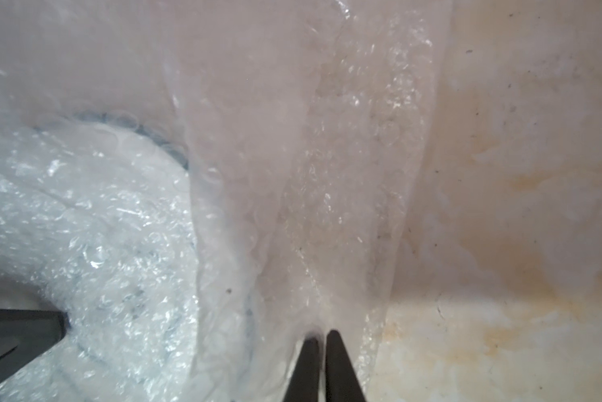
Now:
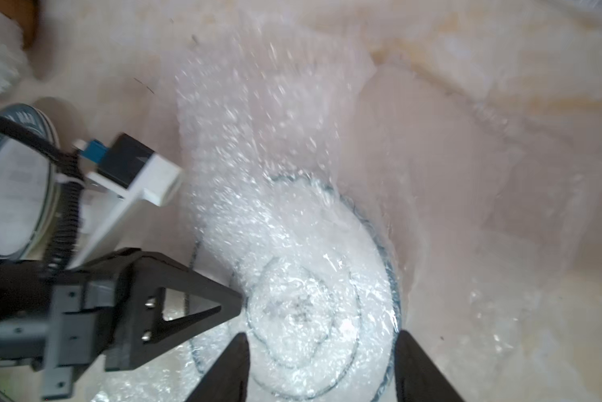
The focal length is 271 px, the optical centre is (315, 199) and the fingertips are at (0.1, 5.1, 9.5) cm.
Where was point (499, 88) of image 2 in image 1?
out of view
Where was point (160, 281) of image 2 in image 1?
out of view
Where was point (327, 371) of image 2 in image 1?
[187, 365]
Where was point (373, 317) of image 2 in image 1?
[211, 265]
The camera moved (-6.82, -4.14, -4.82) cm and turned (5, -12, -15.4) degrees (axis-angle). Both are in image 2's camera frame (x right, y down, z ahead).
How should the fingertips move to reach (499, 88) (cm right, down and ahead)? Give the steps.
Same point in image 1: out of view, so can't triangulate
Depth ≈ 18.6 cm
Right of the camera ≈ 12.6 cm
Down from the camera ≈ -7.1 cm
From the fingertips = (right, down, depth) - fingertips = (12.6, -7.1, 18.6) - (0.1, 5.1, 9.5) = (12.5, -12.2, 9.1) cm
Between the fingers? no
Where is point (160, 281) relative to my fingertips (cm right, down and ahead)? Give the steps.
Same point in image 1: out of view, so can't triangulate
Depth ≈ 18.8 cm
Right of the camera ≈ -10.8 cm
Down from the camera ≈ 5.3 cm
From the fingertips = (right, down, depth) - fingertips = (-10.8, 5.3, 18.8) - (0.1, 5.1, 9.5) = (-10.9, 0.2, 9.3) cm
Between the fingers? no
